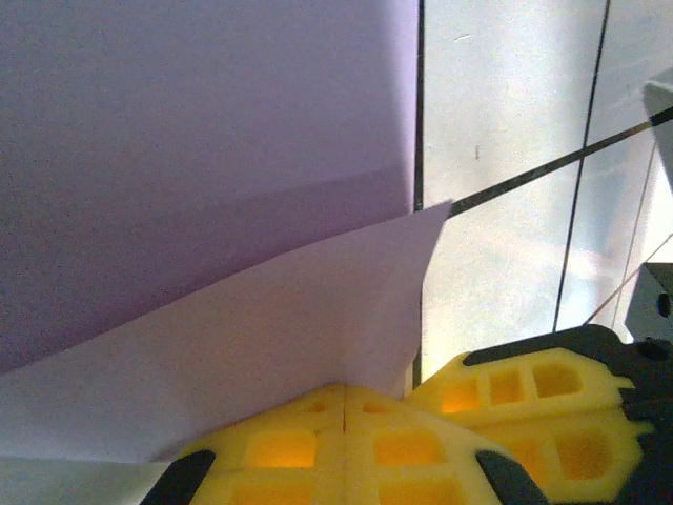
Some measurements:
1. Please report the distance between the lens and the surface at (156, 359). Report lengths in mm. Just the number.
66
2. From the camera, how far is the surface at (328, 224), in mm? Just the number.
84
3. Nearer to camera: the surface at (660, 291), or the surface at (330, 271)?
surface at (330, 271)
